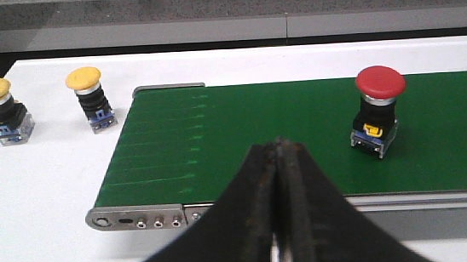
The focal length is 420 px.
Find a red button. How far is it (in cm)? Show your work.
Position in the image: (379, 82)
Edges: (356, 82), (405, 82)
Span in the image = 405 - 356 = 49 px
True span ≈ 3.9 cm
Depth = focal length · true span / span in the image = 420 · 3.9 / 49 = 33.4 cm
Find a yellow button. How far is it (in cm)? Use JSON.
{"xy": [83, 77], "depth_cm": 47.4}
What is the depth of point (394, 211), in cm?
35.2
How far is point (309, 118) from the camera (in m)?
0.410
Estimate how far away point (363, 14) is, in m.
0.599
